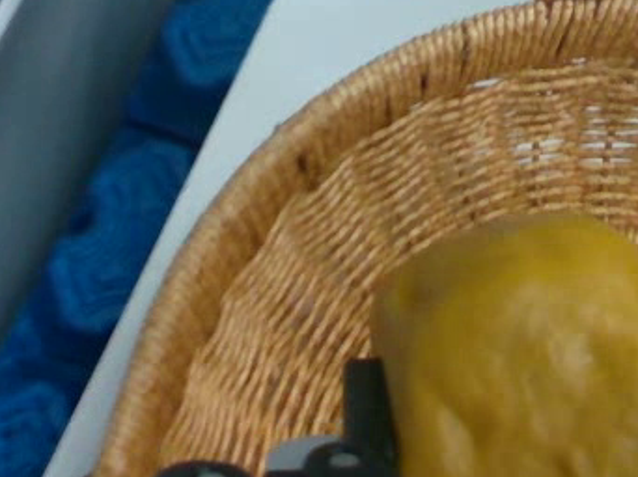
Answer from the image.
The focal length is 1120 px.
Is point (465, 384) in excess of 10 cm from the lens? yes
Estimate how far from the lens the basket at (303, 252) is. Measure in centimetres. 33.1 cm
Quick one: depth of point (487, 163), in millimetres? 347 mm
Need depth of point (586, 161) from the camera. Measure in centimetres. 35.0 cm
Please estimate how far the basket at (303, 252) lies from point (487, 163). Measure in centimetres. 6.5 cm
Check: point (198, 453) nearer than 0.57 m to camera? yes
